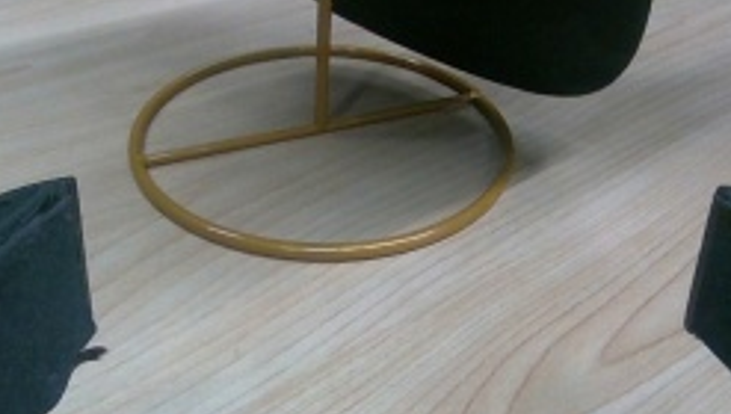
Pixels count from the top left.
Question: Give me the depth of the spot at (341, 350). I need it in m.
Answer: roughly 0.186 m

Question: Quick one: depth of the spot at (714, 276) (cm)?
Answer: roughly 8.8 cm

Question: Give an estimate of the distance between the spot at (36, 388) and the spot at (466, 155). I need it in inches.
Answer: roughly 8.3 in

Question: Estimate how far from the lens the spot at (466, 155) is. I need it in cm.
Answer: roughly 26.8 cm

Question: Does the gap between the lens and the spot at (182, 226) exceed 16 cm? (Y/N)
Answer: Y

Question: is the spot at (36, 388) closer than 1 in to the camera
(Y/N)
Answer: N

